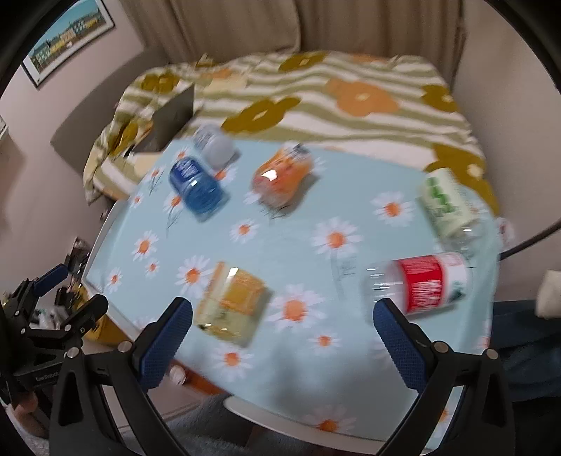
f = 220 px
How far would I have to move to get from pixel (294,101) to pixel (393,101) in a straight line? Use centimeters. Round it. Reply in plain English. About 39 cm.
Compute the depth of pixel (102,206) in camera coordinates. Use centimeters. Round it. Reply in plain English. Somewhere near 105 cm.
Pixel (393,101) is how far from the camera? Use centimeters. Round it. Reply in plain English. Its depth is about 63 cm.
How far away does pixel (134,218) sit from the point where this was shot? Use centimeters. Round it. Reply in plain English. I'd say 37 cm.
